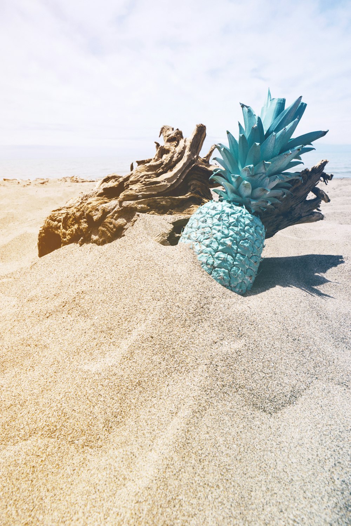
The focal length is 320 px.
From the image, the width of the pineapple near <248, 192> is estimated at 0.103 meters.
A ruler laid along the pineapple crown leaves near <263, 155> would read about 0.181 meters.
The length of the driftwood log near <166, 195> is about 0.537 meters.
